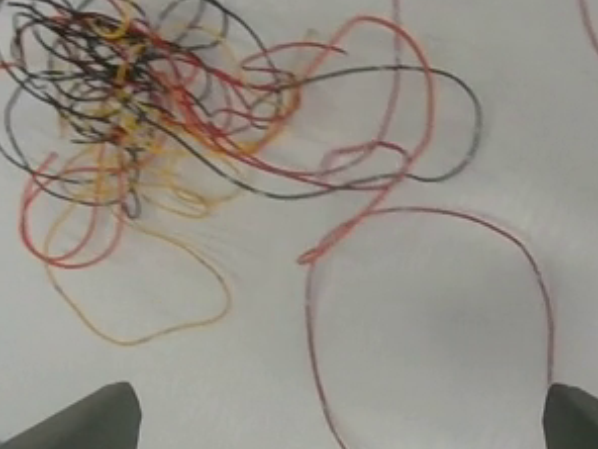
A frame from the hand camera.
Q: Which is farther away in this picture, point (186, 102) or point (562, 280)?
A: point (186, 102)
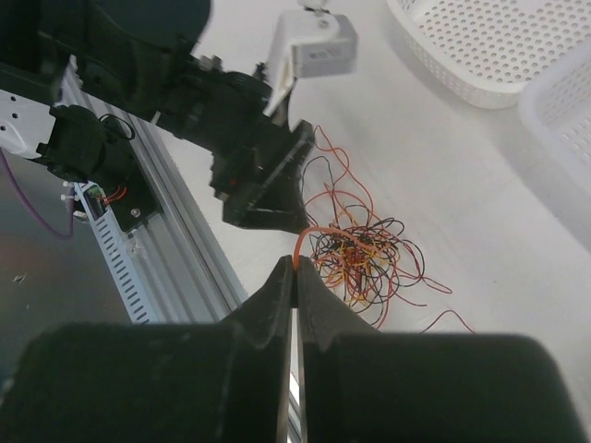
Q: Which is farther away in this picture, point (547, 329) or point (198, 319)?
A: point (198, 319)
